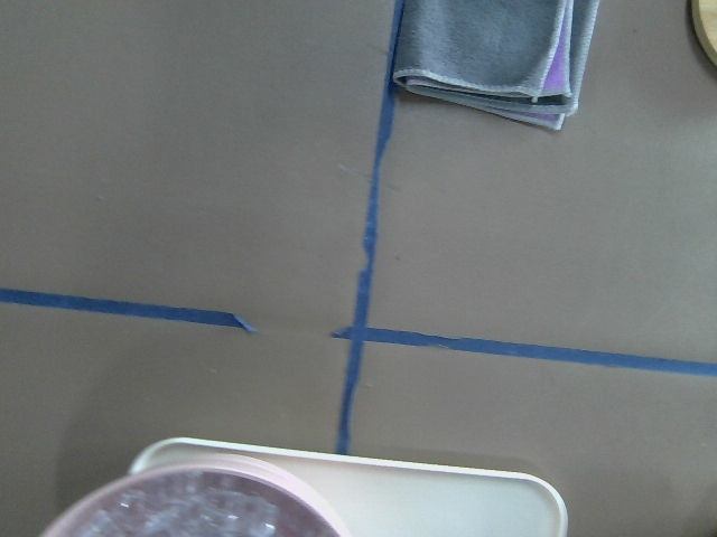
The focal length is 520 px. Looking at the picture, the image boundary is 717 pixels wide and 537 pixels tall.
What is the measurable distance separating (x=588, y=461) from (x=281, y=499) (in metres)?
0.228

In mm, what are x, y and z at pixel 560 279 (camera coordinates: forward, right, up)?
(383, 148, -9)

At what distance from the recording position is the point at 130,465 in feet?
1.214

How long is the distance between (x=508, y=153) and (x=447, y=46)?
0.288ft

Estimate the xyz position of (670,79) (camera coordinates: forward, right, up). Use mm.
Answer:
(386, 232, 140)

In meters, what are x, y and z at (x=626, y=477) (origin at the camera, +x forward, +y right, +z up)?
(0.385, 0.199, -0.157)

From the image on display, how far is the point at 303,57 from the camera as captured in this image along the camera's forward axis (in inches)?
14.72

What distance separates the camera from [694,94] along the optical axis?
0.386m

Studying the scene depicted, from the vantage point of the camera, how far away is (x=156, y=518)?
0.315m

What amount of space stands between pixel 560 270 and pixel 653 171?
0.102 m

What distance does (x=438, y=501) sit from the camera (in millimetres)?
374

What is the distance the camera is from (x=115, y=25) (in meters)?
0.368

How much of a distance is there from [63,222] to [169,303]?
9.5cm

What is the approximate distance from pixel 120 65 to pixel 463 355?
323 millimetres

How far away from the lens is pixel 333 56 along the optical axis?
37.5cm

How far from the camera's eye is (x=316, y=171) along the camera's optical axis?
0.375m

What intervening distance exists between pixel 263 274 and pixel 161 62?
0.168 meters

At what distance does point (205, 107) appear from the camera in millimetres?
371
